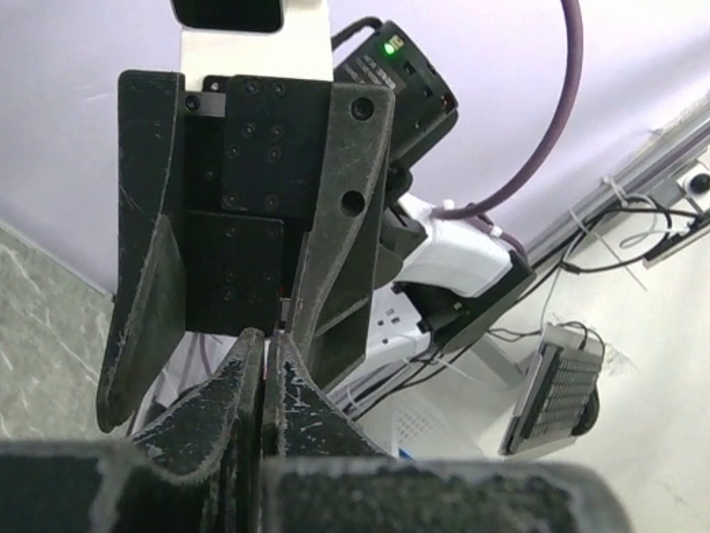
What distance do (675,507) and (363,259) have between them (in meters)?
1.63

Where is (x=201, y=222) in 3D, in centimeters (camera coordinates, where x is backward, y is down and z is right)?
(-22.0, -1.7, -5.9)

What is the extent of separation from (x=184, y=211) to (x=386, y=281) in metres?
0.18

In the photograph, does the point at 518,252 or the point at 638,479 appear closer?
the point at 518,252

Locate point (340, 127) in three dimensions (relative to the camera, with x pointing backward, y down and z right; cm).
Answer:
(-20.0, -4.7, -0.5)

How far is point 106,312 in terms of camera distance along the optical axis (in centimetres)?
73.0

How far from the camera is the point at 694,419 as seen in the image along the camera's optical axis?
1343mm

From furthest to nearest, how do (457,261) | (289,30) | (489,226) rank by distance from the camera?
(489,226), (457,261), (289,30)

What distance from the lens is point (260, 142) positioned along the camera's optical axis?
21.3 centimetres

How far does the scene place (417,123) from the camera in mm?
291

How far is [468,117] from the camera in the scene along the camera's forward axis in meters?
0.73

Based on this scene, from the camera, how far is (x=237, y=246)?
22.1 centimetres

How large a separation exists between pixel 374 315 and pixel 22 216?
51.0cm

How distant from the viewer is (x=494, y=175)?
2.544ft

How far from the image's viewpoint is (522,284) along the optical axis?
0.55m

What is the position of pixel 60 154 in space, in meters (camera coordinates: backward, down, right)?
(-0.709, -0.142, -0.372)

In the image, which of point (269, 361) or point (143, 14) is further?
point (143, 14)

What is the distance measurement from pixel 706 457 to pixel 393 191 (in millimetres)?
1425

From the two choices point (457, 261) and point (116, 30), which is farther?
point (116, 30)

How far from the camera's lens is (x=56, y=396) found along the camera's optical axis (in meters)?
0.58

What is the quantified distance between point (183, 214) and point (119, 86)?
0.05m

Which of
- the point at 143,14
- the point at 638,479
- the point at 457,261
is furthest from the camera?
the point at 638,479

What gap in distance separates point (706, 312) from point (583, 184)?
0.56m
